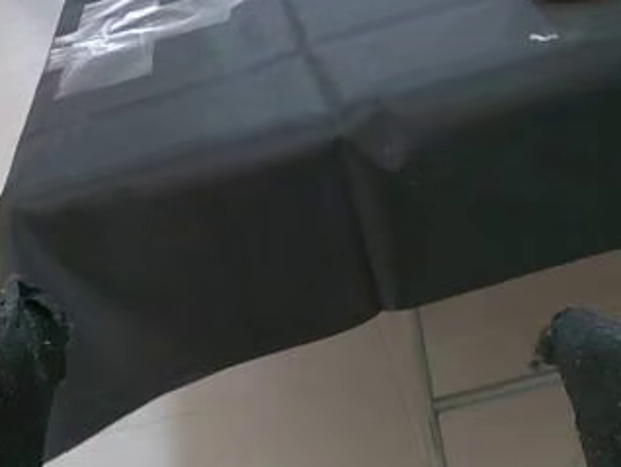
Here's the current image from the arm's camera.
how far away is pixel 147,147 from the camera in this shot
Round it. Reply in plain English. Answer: Close to 14 inches.
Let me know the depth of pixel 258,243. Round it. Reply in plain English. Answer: About 15 inches from the camera.
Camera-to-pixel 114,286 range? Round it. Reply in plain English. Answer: Roughly 15 inches from the viewpoint.
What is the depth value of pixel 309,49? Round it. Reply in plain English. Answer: Maybe 16 inches.
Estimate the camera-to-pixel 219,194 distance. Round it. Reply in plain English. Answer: The camera is 14 inches from pixel 219,194.
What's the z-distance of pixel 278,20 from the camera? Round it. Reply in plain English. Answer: Approximately 18 inches.
